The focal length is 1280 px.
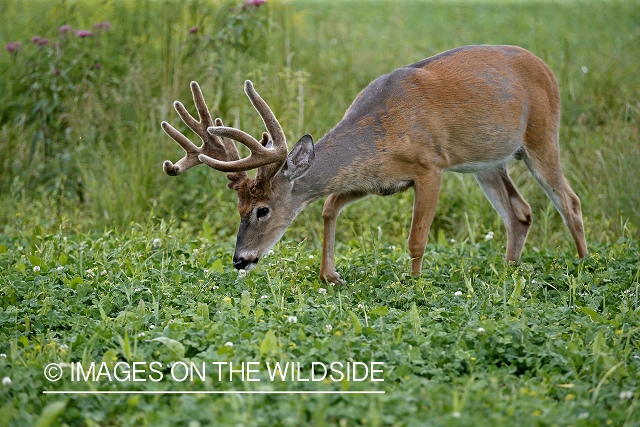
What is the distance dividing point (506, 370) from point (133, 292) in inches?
116

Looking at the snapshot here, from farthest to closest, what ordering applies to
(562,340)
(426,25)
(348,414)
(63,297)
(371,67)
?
(426,25) → (371,67) → (63,297) → (562,340) → (348,414)

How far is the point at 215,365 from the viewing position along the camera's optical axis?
239 inches

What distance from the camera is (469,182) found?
14234mm

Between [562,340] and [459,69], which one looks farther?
[459,69]

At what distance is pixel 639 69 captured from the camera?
62.0 ft

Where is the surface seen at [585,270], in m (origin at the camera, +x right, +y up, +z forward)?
(2.03, -0.44, 9.79)

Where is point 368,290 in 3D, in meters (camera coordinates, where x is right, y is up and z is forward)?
(0.34, -0.54, 8.91)

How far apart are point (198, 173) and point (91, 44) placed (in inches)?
97.0

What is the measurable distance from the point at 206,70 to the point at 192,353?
9167 millimetres

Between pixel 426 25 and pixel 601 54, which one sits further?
pixel 426 25

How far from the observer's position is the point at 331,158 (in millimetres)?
9461

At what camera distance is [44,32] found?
640 inches

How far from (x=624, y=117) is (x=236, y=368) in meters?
11.3

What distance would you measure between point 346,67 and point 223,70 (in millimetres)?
3849

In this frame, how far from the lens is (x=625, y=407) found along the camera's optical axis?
565 centimetres

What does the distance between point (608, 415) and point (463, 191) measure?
27.7 ft

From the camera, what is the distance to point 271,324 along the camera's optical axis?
23.4ft

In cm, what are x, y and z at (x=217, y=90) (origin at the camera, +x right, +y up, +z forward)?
(-120, 144, 1496)

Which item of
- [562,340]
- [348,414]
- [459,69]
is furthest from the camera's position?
[459,69]

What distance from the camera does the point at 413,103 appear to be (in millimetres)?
9719

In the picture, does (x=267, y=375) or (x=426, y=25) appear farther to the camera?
(x=426, y=25)

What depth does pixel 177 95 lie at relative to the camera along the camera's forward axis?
14.5 meters
